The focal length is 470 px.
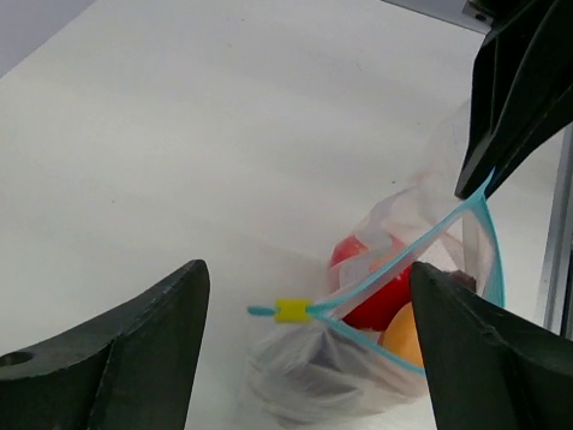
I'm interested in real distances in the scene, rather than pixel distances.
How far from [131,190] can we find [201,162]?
3.31 inches

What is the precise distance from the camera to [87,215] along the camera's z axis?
1.691 feet

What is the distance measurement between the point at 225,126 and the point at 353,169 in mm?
170

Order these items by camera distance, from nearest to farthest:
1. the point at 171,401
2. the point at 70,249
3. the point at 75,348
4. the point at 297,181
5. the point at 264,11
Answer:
the point at 75,348 < the point at 171,401 < the point at 70,249 < the point at 297,181 < the point at 264,11

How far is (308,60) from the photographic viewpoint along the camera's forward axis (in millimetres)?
669

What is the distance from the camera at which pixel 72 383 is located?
0.068 metres

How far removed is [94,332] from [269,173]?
18.46 inches

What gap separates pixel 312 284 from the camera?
479mm

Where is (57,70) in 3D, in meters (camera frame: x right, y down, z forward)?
(-0.302, -0.191, 0.637)

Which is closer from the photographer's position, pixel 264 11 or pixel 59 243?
pixel 59 243

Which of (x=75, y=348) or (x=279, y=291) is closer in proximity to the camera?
(x=75, y=348)

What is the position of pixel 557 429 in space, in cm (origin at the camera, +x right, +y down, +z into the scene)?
(3.6, 2.9, 6.0)

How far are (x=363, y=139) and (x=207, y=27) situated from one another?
30.3 cm

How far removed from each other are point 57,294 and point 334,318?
0.362 meters

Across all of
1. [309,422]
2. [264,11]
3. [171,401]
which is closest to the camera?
[171,401]

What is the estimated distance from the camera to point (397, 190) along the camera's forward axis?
0.549 m

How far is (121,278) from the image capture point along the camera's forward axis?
47.7 cm

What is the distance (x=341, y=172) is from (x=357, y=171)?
0.75 inches

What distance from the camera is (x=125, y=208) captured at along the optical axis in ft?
1.712

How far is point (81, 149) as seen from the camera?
56.4cm

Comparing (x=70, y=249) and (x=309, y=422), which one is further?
(x=70, y=249)

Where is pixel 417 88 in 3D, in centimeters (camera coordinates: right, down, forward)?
(18.4, -17.8, 64.7)

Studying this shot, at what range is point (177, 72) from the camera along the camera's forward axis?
0.644 metres
